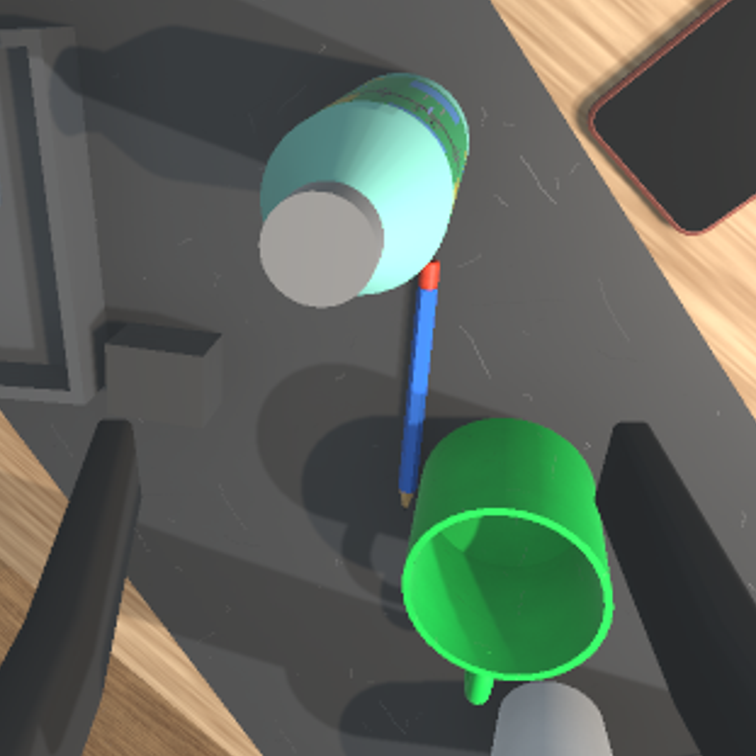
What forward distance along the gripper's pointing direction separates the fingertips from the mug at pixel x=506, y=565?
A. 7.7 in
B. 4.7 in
A. 7.7 in
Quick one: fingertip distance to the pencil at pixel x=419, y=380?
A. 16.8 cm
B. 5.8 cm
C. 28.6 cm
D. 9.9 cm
C. 28.6 cm
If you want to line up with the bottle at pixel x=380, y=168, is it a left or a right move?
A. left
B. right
B. right
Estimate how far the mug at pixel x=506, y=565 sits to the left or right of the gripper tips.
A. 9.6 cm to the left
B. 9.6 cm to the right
B. 9.6 cm to the right
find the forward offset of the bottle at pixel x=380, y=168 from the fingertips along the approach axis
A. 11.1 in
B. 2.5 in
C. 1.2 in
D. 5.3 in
D. 5.3 in
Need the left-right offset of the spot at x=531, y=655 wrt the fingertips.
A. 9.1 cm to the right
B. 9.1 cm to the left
A. 9.1 cm to the right
